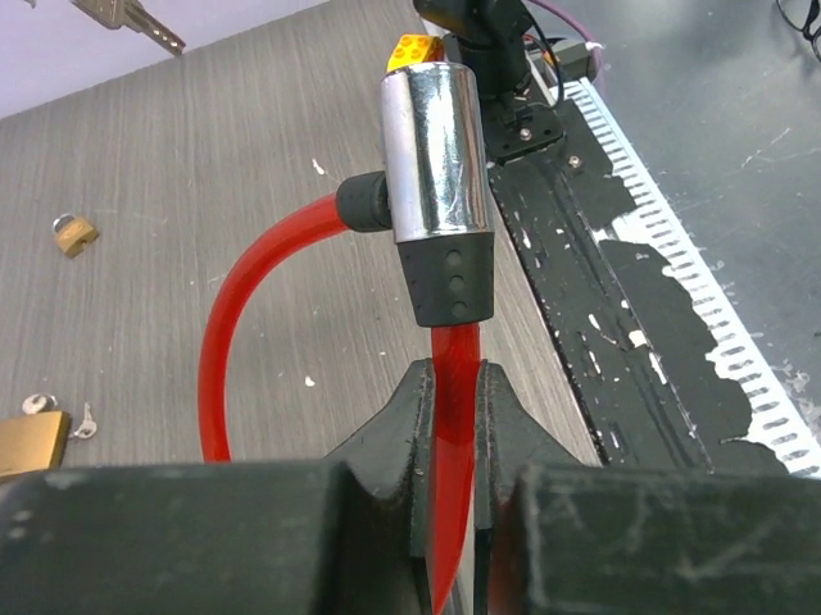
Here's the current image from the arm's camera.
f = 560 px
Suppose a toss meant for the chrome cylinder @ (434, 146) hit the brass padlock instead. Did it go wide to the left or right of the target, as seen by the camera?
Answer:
left
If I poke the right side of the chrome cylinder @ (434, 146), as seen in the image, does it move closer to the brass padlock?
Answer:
yes
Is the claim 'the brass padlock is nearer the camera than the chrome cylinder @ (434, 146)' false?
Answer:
yes
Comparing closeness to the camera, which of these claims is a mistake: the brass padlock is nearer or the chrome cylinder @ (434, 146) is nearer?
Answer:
the brass padlock is nearer
